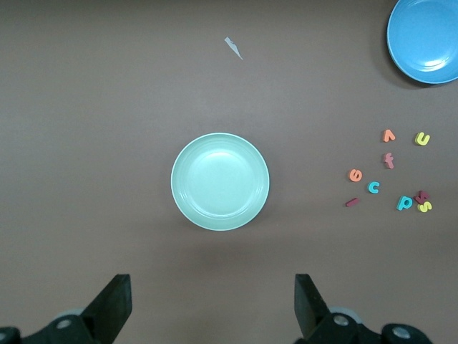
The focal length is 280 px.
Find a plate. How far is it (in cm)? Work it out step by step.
Position in the image: (220, 172)
Edge pixels: (220, 132), (220, 230)
Size in the image = 230 - 132 = 98 px
Physical size ~ 19.6 cm
Distance = focal length * physical size / size in the image = 280 * 19.6 / 98 = 56.0 cm
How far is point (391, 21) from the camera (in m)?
0.540
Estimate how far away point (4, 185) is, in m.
0.577
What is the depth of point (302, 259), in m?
0.598
